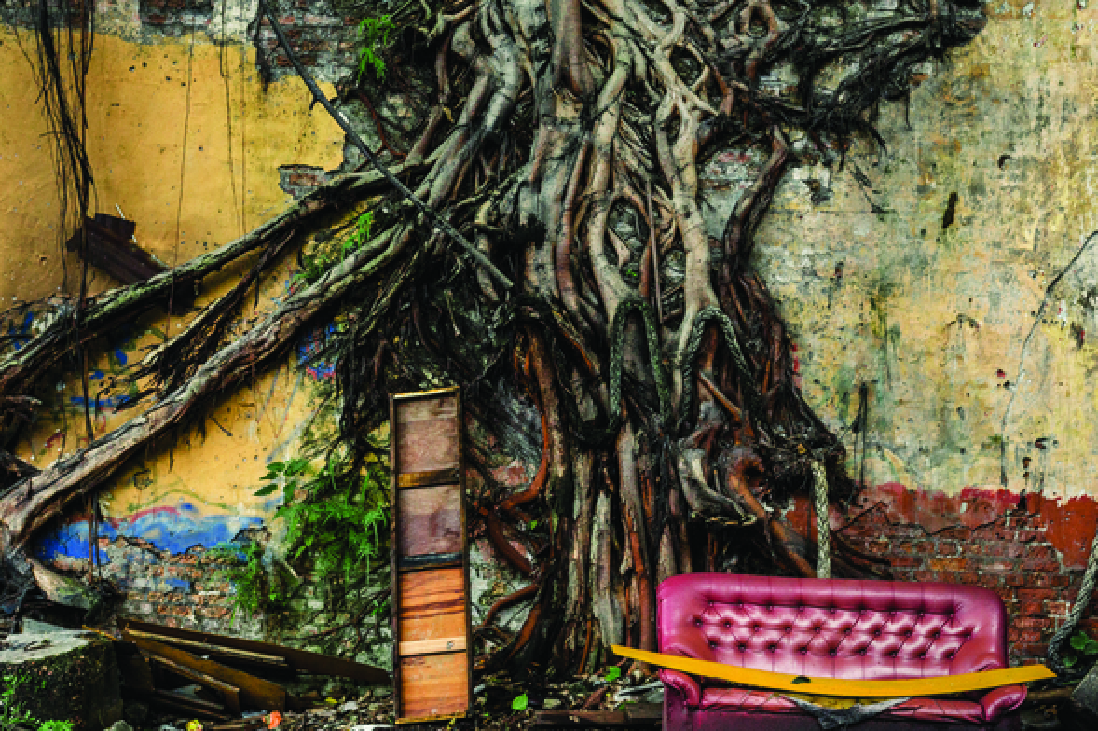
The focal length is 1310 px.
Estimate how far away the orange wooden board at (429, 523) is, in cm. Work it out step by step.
Opposite edges: (430, 486), (430, 561)
Physical size ~ 31.3 cm
Apparent size = 561 - 486 = 75 px
Depth = focal length * physical size / apparent size = 1310 * 31.3 / 75 = 546.7 cm
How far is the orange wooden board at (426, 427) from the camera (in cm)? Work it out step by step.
Opposite edges: (426, 394), (426, 471)
Physical size ~ 32.3 cm
Apparent size = 471 - 394 = 77 px
Depth = focal length * physical size / apparent size = 1310 * 32.3 / 77 = 549.5 cm
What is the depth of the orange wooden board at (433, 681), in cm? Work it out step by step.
Opposite edges: (396, 687), (468, 687)
Physical size ~ 29.3 cm
Apparent size = 468 - 396 = 72 px
Depth = focal length * physical size / apparent size = 1310 * 29.3 / 72 = 533.1 cm
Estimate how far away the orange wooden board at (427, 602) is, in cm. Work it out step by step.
Opposite edges: (453, 565), (453, 649)
Physical size ~ 34.5 cm
Apparent size = 649 - 565 = 84 px
Depth = focal length * physical size / apparent size = 1310 * 34.5 / 84 = 538.0 cm
